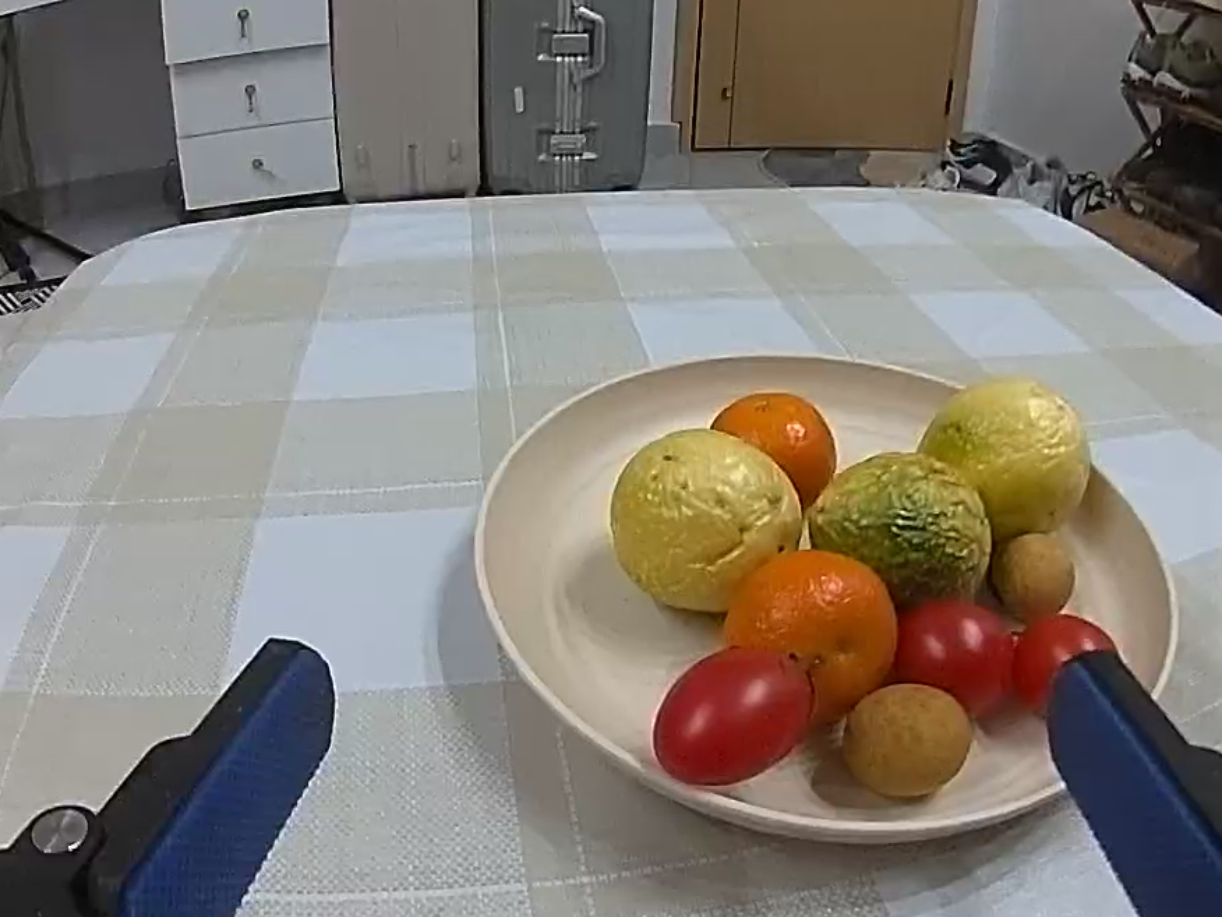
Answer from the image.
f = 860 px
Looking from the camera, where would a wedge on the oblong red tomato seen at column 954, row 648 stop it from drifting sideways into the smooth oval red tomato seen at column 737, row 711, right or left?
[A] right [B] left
[B] left
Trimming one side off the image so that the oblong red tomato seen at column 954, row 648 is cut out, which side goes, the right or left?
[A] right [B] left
[A] right
